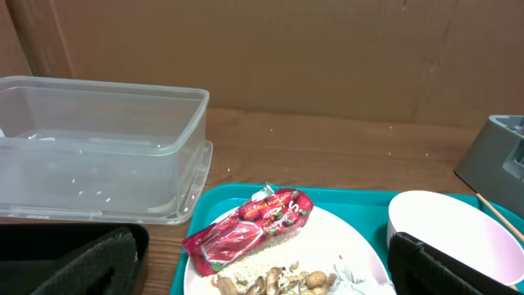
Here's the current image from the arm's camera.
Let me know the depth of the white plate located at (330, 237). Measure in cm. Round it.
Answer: Somewhere near 29 cm.
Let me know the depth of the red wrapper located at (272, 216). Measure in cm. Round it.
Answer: Somewhere near 28 cm.
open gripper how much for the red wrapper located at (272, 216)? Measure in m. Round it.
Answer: 0.04 m or so.
